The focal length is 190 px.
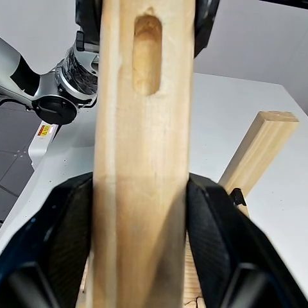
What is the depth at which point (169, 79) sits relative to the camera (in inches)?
3.33

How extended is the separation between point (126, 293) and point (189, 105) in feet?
0.27

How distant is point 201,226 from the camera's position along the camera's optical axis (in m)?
0.07

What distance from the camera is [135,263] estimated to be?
2.92 inches

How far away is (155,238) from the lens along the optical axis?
77 millimetres

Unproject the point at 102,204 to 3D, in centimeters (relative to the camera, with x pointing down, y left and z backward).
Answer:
(2.1, 2.1, -7.9)

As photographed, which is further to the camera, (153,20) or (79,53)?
(79,53)

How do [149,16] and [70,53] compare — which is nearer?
[149,16]

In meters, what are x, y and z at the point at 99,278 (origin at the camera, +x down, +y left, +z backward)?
(0.049, 0.021, -0.073)

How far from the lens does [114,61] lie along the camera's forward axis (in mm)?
83

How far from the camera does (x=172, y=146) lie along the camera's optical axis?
0.274 ft

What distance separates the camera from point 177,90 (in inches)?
3.36

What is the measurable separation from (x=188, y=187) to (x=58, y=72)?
330 mm

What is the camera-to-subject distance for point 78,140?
0.47m

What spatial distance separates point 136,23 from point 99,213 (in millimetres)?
81

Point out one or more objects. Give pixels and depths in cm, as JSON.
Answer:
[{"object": "mortise", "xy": [147, 35], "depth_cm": 8.8}]

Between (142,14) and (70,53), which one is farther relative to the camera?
(70,53)

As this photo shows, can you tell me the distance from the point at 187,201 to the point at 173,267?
26mm
